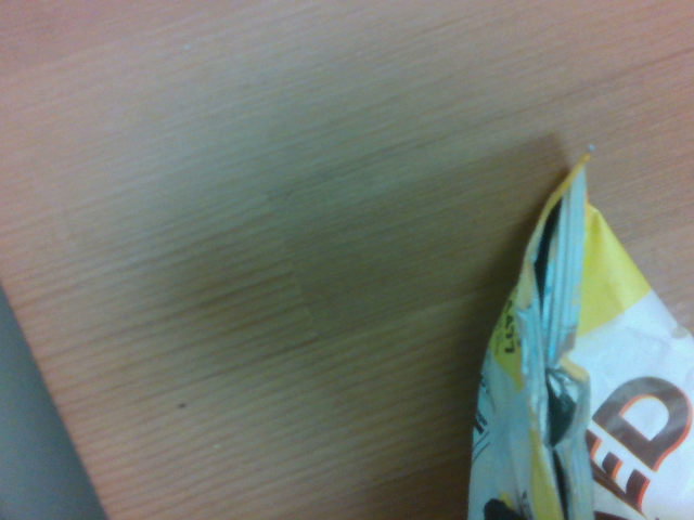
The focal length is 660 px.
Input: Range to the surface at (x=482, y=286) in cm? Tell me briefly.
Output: That's 15.0 cm.
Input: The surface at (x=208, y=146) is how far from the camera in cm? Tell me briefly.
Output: The surface at (x=208, y=146) sits about 14.2 cm away.
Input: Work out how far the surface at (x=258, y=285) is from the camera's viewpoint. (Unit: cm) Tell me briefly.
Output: Somewhere near 14.7 cm.
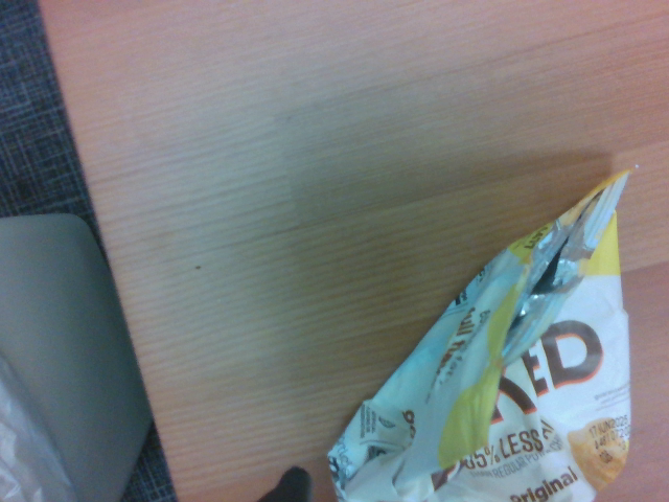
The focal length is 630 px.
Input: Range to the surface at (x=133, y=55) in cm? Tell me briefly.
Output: That's 21.8 cm.
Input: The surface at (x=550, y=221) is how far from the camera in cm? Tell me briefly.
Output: The surface at (x=550, y=221) sits about 22.5 cm away.
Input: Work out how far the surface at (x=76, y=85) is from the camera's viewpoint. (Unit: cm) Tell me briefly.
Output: Somewhere near 22.0 cm.
